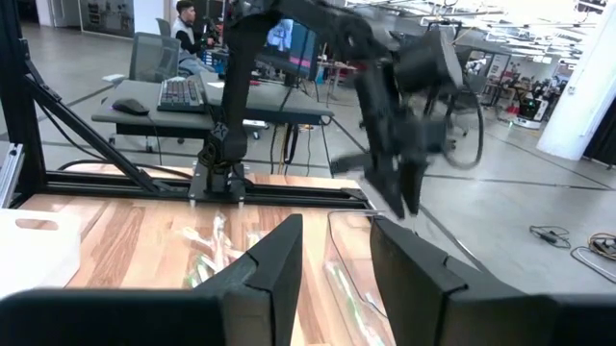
**Which one is more distant from the lens: the spot at pixel column 372, row 330 or the spot at pixel column 89, row 67?**
The spot at pixel column 89, row 67.

**Find the depth of the spot at pixel column 323, row 203. Report lengths in inches.**
Approx. 30.8 inches.

**How big is the depth gap between the spot at pixel column 253, row 234 and the spot at pixel column 92, row 286 in inches?**
Approx. 7.0 inches.

**What is the distance between the camera and the spot at pixel column 381, row 99 in inches?**
Approx. 15.9 inches.

**Distance from camera to the spot at pixel column 108, row 242: does it exceed 9 inches? (Y/N)**
Y.

**How far is the spot at pixel column 381, row 99 from the spot at pixel column 89, row 67 in inches?**
Approx. 218.8 inches.

